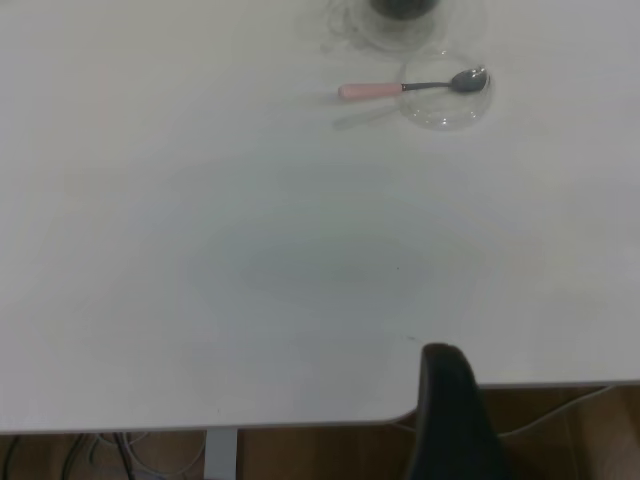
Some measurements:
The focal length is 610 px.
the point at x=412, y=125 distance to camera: 22 inches
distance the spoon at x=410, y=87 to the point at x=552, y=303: 9 inches
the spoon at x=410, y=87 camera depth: 22 inches
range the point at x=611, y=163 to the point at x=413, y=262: 8 inches
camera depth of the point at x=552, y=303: 19 inches
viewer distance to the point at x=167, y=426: 18 inches
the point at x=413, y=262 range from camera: 20 inches
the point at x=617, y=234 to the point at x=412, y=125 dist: 8 inches
